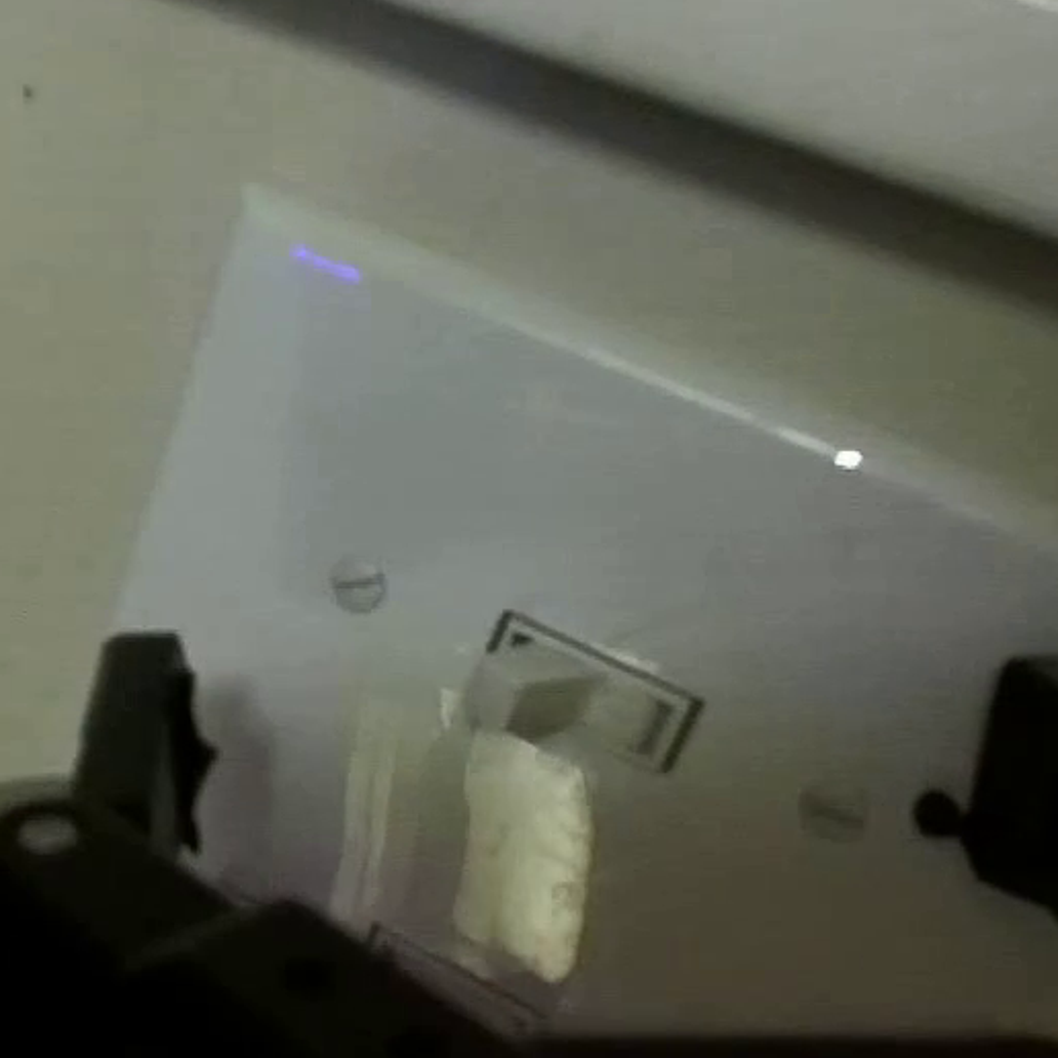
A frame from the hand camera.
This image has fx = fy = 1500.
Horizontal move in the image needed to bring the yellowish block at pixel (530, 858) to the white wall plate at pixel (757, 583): right.
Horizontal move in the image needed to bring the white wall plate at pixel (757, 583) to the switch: left.
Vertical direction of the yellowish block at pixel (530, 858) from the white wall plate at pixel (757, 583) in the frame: down
